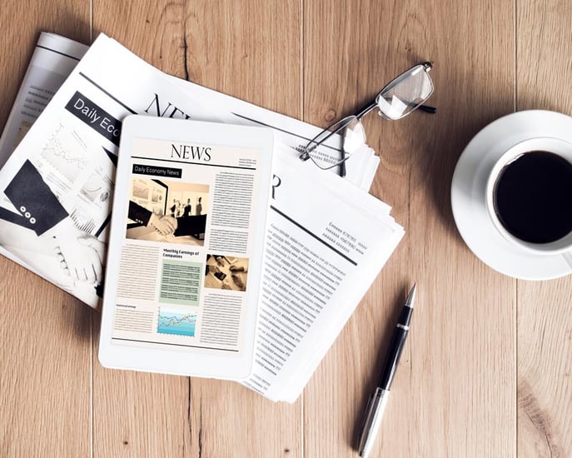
Question: How much does the tablet measure along its longest side? Answer in millimetres. A rough figure will do. Digits only.
Answer: 201

Question: How much does the eyeglass frame measure along its longest side? Answer in millimetres. A rough figure will do. Digits only.
Answer: 128

Question: How much does the eyeglasses measure along its longest side? Answer in millimetres. A rough figure will do. Digits only.
Answer: 127

